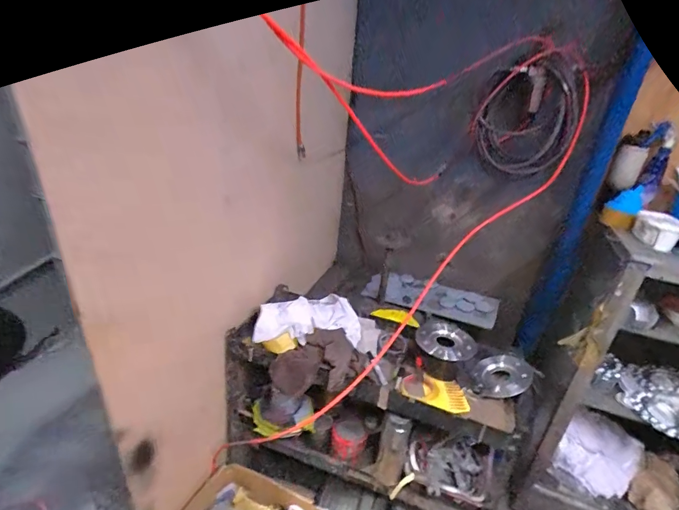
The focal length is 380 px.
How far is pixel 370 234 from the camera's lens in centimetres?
173.9

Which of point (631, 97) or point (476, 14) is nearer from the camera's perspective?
point (476, 14)

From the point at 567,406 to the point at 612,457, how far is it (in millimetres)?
382

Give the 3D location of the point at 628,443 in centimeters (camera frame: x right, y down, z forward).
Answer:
(103.9, 67.7, 137.3)

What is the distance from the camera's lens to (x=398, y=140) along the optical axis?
1.292 m

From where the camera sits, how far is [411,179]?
1.441 meters

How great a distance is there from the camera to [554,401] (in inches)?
47.94

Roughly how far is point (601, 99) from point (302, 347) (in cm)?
119.3

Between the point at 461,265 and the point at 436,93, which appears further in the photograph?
the point at 461,265

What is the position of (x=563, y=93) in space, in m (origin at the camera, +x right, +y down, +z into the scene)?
(0.692, -0.500, 1.181)

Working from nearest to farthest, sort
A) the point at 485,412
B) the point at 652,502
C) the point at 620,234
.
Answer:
the point at 485,412, the point at 620,234, the point at 652,502

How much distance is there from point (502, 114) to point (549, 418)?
101.0cm

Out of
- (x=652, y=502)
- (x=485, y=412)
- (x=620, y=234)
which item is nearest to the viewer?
(x=485, y=412)

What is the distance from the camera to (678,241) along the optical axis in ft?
3.280

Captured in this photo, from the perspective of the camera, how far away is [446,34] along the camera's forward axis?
988 millimetres

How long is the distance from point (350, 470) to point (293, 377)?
358mm

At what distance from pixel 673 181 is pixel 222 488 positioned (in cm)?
175.1

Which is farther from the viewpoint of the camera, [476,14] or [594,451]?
[594,451]

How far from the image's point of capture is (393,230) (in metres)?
1.725

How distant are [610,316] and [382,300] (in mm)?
770

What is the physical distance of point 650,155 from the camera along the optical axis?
1.205 metres

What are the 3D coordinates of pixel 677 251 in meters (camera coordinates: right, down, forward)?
(0.889, -0.009, 1.005)

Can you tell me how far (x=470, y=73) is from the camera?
1.131 m
